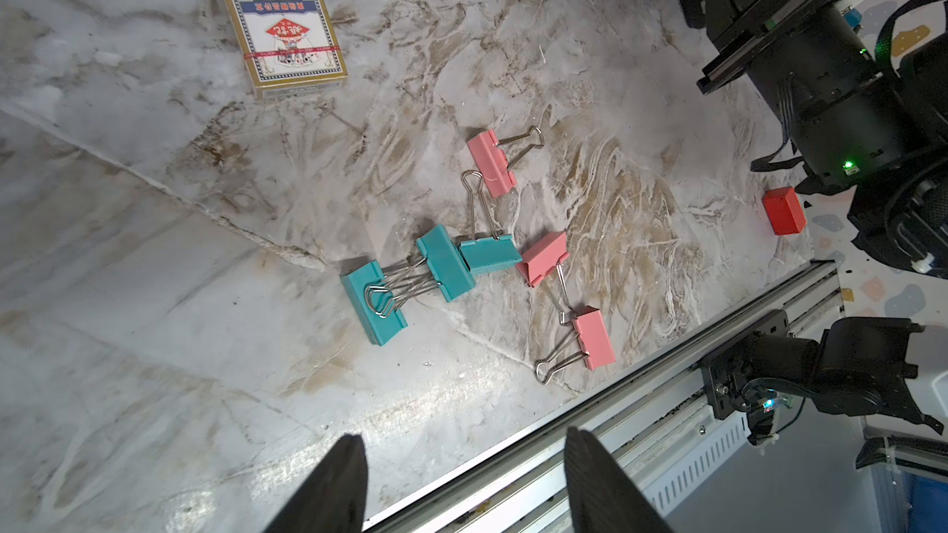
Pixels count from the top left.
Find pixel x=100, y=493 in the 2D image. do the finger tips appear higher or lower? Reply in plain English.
The finger tips are higher in the 2D image.
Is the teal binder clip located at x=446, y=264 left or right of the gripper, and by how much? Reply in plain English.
To be in line with the teal binder clip located at x=446, y=264, the fingertips should slide 1.5 cm left.
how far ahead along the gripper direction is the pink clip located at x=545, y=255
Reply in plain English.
Along the tool axis, the pink clip located at x=545, y=255 sits beyond the tool tip by 22.3 cm.
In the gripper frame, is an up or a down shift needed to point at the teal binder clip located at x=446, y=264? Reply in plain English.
For pointing at the teal binder clip located at x=446, y=264, the required vertical shift in gripper coordinates is down.
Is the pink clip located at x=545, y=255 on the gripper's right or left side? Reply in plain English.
Aligning the TCP with the pink clip located at x=545, y=255 requires a shift to the right.
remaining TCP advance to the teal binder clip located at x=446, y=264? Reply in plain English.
The approach depth from the fingertips to the teal binder clip located at x=446, y=264 is about 17.7 cm.
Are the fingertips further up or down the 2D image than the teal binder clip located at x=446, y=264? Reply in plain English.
In the 2D image, the fingertips appear further down.
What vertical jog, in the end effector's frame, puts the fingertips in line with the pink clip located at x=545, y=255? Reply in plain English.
For the arm to point straight at the pink clip located at x=545, y=255, its up/down shift in the tool frame is 7.1 cm down.
